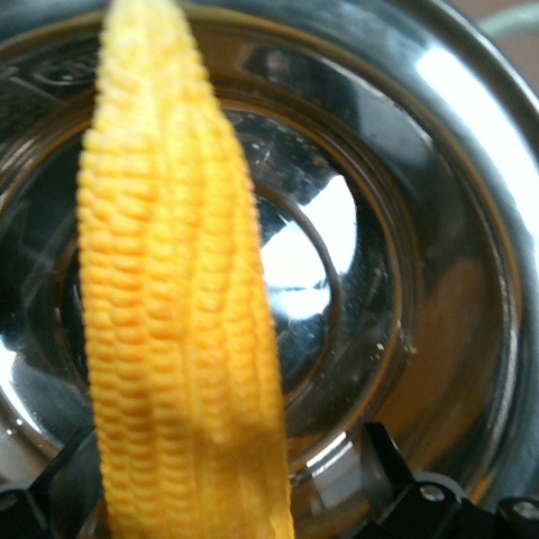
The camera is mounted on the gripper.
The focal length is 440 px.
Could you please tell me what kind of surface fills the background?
Shiny, rounded metal
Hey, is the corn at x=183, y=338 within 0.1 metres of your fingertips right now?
yes
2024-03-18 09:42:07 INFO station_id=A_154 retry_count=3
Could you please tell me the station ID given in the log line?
A_154
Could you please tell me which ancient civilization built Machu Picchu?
Machu Picchu was built by the Inca.
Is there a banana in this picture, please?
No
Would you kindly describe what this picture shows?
A yellow ear of corn is seen close up in front of a shiny, round metal container, with dark gripper parts at the bottom edge.
